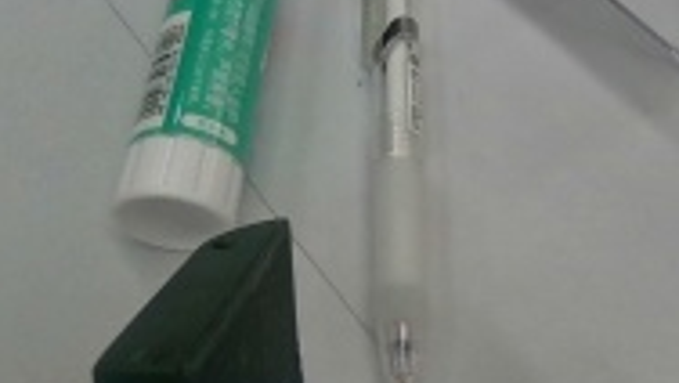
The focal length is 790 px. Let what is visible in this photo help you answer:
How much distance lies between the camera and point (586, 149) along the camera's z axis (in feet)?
0.599

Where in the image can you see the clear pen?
[395, 142]

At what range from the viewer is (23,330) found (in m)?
0.180

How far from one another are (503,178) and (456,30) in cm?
4.8

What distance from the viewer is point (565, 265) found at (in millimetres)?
168

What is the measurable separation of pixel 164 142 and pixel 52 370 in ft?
0.176

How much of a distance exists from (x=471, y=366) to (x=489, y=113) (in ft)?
0.214

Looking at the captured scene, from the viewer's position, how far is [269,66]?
0.688ft

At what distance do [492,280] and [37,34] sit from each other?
5.54 inches

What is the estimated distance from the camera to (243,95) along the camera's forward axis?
18.2cm

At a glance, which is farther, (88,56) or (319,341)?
(88,56)

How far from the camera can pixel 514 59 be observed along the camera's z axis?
0.200 meters

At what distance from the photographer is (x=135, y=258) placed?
18.5 cm

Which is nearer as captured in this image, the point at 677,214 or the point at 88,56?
the point at 677,214

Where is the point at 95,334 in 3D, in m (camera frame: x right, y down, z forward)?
(-0.051, 0.031, 0.177)

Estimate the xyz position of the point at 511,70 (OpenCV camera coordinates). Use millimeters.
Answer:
(44, -31, 198)

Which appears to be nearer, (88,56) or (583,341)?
(583,341)

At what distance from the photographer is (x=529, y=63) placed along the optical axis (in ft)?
0.652
